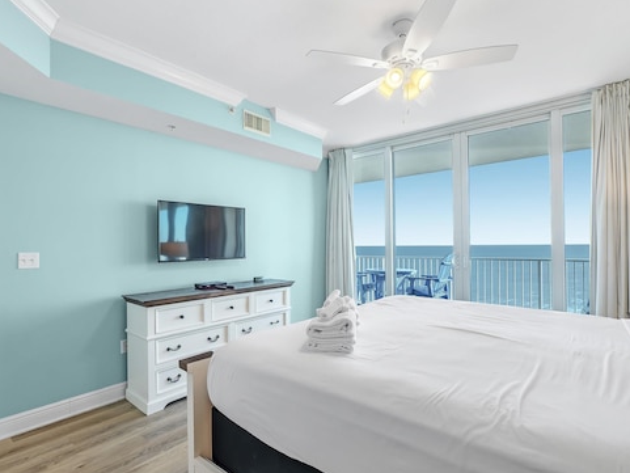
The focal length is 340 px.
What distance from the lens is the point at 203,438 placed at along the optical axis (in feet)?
5.25

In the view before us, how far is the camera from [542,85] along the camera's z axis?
3.04 m

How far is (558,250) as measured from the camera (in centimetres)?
339

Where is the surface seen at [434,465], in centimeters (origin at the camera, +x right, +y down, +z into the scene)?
(33, 63, 92)

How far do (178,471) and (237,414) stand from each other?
0.87 metres

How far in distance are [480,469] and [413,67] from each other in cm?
204

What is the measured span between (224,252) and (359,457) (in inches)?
108

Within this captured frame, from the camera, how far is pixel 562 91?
3146mm

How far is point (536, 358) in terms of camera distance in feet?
4.65

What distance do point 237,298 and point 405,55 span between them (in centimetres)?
242

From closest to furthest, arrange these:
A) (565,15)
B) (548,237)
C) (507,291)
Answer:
(565,15)
(548,237)
(507,291)

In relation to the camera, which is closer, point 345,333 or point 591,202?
point 345,333

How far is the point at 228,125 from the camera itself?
3162 mm

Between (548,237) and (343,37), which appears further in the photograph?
(548,237)

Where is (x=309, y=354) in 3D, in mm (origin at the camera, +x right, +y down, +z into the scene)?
(-24, 515, 1468)

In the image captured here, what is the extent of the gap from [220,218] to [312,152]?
1.41 meters

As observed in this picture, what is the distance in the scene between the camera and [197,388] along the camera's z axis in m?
1.59

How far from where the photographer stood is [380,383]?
1.17m

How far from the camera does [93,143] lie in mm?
2705

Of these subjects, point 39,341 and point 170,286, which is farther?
point 170,286

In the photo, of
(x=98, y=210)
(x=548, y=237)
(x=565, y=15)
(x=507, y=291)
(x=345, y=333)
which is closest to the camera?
(x=345, y=333)

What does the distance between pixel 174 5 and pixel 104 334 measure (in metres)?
2.44

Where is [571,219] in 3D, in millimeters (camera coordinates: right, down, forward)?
(2537, -165, 3381)
